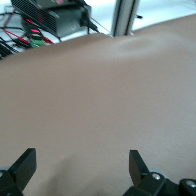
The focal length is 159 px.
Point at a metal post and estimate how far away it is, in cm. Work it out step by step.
Location: (124, 18)
Edges: (113, 15), (133, 19)
Apparent size = √((133 - 113)² + (19 - 15)²) = 20 px
Physical size ≈ 4.9 cm
Depth = focal length × physical size / apparent size = 159 × 4.9 / 20 = 39.0 cm
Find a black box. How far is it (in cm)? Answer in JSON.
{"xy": [55, 16], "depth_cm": 37.2}
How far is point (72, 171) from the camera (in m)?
0.192
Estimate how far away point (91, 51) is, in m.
0.355
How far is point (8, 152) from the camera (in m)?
0.200
